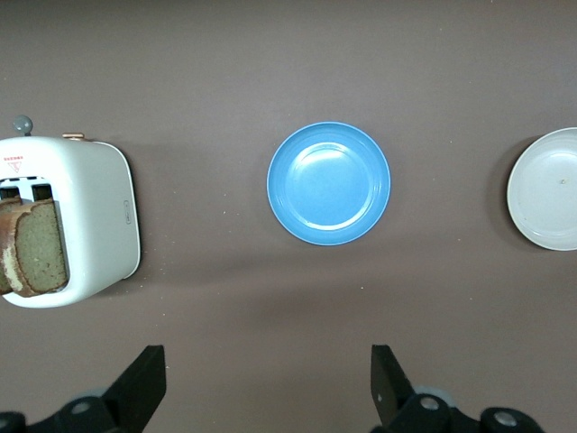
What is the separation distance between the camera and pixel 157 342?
24.72 inches

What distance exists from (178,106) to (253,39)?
0.16 m

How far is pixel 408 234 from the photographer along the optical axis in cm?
59.4

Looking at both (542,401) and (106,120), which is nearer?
(106,120)

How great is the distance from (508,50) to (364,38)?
23.1 centimetres

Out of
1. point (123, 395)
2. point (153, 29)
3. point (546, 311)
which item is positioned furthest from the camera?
point (546, 311)

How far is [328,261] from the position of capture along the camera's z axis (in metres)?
0.60

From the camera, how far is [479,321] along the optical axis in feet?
2.00

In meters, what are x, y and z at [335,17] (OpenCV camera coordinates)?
(0.070, -0.322, 0.551)

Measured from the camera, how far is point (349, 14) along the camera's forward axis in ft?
1.81

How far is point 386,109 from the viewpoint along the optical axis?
1.866 feet

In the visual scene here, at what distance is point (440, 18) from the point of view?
0.55 m

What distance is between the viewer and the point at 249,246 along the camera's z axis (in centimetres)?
60.2

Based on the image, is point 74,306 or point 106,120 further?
point 74,306

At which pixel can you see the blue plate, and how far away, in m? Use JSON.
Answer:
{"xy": [329, 185], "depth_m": 0.579}

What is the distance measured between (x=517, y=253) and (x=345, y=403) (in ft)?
1.32

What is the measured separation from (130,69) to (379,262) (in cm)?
52.4

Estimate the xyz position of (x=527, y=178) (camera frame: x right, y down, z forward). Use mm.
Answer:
(382, -68, 560)
